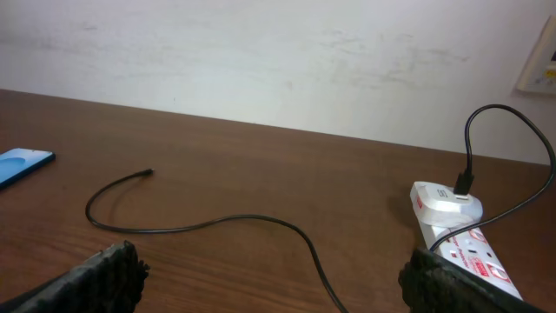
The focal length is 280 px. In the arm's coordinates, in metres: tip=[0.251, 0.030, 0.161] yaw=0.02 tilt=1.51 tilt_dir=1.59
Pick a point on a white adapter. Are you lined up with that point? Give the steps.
White adapter: at (446, 211)
Spot straight below the gripper: below the picture
Gap right in the picture: about 0.206 m
Gap up in the picture: about 0.190 m
Picture right, in the arm's axes = (cos(yaw), sin(yaw)) = (cos(0.02), sin(0.02)) = (1.000, 0.020)
Picture up, in the arm's axes = (-sin(yaw), cos(yaw)) = (-0.020, 1.000)
Move = gap right * picture right + gap up * picture up = 0.206 * (1.000, 0.020) + 0.190 * (-0.020, 1.000) = (0.202, 0.194) m
Goal = tip + move = (0.251, 0.030) + (0.202, 0.194) = (0.453, 0.224) m
Distance to move = sqrt(0.202^2 + 0.194^2) = 0.280 m
Lined up (within 0.02 m)? 0.280 >= 0.02, so no
